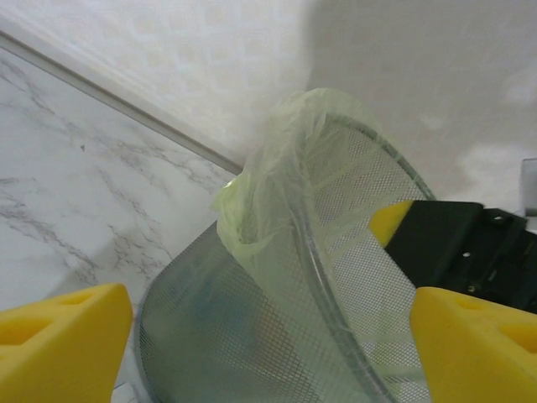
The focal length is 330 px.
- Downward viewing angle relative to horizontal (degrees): 38
